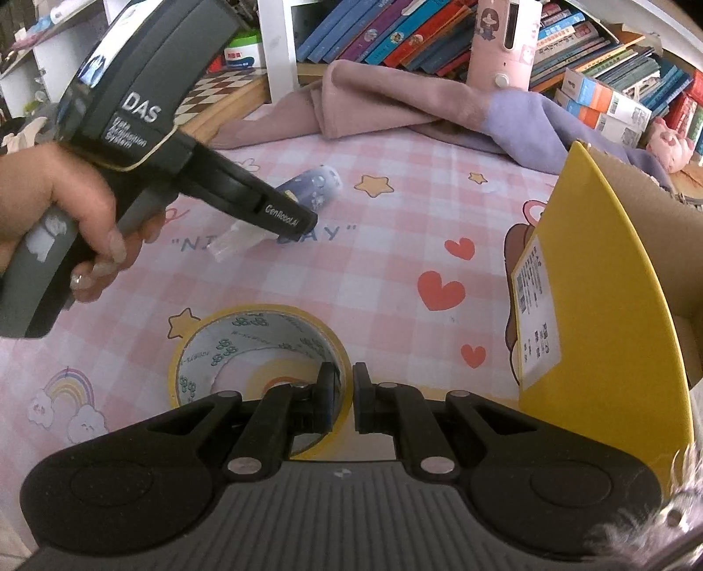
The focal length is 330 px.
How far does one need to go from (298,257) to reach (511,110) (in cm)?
29.0

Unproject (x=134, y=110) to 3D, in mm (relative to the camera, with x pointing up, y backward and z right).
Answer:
(65, -87, -74)

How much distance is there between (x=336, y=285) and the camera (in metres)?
0.23

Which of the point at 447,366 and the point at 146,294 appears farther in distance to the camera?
the point at 146,294

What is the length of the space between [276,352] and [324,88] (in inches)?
12.11

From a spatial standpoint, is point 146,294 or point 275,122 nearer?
point 146,294

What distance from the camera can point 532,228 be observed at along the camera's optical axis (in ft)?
0.86

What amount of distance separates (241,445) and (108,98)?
0.12m

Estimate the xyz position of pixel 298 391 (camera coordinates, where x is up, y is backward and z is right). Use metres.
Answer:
(-0.031, -0.099, -0.013)

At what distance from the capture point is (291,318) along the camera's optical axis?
0.482 ft

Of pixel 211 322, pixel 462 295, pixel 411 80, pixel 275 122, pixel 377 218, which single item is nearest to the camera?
pixel 211 322

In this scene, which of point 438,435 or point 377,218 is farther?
point 377,218

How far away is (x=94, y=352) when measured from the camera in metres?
0.20

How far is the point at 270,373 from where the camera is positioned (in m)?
0.19

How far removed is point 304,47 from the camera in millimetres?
422

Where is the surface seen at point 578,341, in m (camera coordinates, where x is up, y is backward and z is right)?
(-0.023, -0.121, 0.109)

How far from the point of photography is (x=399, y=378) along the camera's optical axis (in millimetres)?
185

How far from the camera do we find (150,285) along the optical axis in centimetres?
23.2

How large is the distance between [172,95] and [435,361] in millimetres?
192

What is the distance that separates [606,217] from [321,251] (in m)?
0.19

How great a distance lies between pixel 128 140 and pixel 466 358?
0.21 metres

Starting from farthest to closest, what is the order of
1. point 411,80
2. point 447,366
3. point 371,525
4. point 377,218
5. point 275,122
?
point 275,122
point 411,80
point 377,218
point 447,366
point 371,525

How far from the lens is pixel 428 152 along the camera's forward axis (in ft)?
1.09
